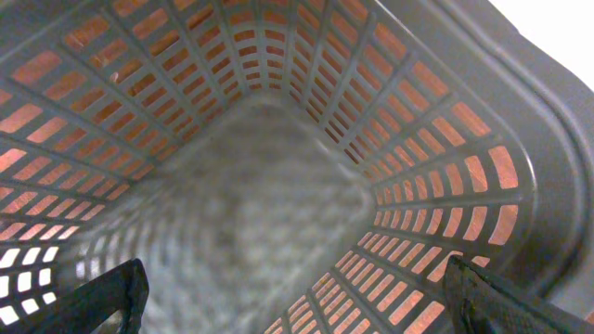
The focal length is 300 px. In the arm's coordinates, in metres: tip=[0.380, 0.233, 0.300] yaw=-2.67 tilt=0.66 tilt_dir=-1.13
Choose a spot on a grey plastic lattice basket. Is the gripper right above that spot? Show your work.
Grey plastic lattice basket: pixel (450, 112)
Spot straight below the gripper: (290, 242)
Offset right in the image: about 0.099 m
Offset up in the image: about 0.088 m
Image right, in the arm's axes = (cos(yaw), sin(yaw)) = (cos(-2.67), sin(-2.67)) = (-0.891, -0.454)
Image up, in the arm's axes = (-sin(yaw), cos(yaw)) = (0.454, -0.891)
Move = offset right * image right + offset up * image up = 0.099 * (-0.891, -0.454) + 0.088 * (0.454, -0.891) = (-0.048, -0.123) m
New position = tip + move = (0.380, 0.233) + (-0.048, -0.123) = (0.332, 0.110) m
Length of the move = sqrt((-0.048)^2 + (-0.123)^2) = 0.132 m
Lined up (within 0.02 m)? 0.132 >= 0.02, so no
